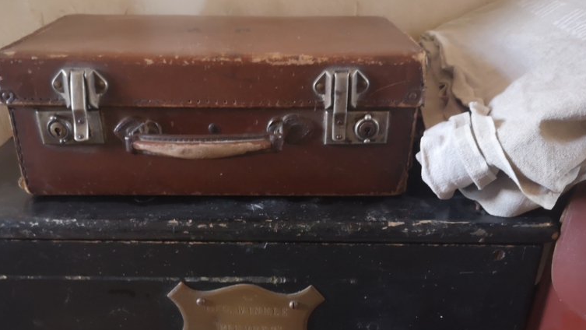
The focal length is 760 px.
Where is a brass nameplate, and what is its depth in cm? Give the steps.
Location: (246, 326)
Opposite edges: (184, 323), (306, 328)
Size in the image = √((306 − 184)² + (328 − 323)²) = 122 px
Actual size ≈ 12.0 cm
Depth = focal length × actual size ÷ size in the image = 760 × 12.0 ÷ 122 = 74.8 cm
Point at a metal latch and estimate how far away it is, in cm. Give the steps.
Location: (79, 106)
Opposite edges: (63, 142), (89, 68)
Size in the image = √((89 − 63)² + (142 − 68)²) = 78 px
Actual size ≈ 7.0 cm
Depth = focal length × actual size ÷ size in the image = 760 × 7.0 ÷ 78 = 68.2 cm
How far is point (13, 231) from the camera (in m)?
0.698
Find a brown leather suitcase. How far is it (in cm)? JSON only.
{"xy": [213, 104], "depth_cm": 68.0}
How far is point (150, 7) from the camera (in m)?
0.873
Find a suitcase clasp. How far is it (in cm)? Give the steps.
Location: (345, 99)
Opposite edges: (326, 71), (369, 142)
Size in the image = √((369 − 326)² + (142 − 71)²) = 83 px
Actual size ≈ 7.5 cm
Depth = focal length × actual size ÷ size in the image = 760 × 7.5 ÷ 83 = 68.7 cm
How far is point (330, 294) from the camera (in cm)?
73.3
